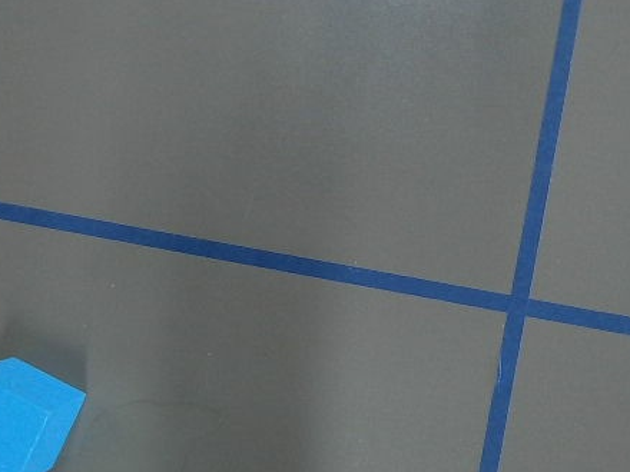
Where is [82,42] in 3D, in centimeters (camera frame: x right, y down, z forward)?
(-13.8, -11.5, 38.9)

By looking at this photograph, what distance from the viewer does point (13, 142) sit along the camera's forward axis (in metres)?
0.389

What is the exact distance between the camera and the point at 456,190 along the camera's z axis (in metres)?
0.376

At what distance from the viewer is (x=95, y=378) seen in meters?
0.382

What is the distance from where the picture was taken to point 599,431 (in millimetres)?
368

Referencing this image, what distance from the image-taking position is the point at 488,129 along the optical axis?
376 millimetres

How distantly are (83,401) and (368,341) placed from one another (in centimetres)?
17.0

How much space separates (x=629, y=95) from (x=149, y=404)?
0.324m

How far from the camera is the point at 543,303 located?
0.372m

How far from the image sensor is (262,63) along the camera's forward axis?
0.384 metres

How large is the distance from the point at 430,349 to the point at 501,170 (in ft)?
0.357

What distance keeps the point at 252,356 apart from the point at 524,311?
155 millimetres

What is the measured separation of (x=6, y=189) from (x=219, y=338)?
6.10 inches

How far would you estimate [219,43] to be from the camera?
1.264 ft

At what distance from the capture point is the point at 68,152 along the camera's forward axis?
38.7cm

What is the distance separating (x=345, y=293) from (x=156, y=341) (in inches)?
4.45

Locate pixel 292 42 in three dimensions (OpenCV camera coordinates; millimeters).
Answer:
(-13, -112, 383)

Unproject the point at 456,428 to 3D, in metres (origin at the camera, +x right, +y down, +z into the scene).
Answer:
(0.079, 0.108, 0.371)
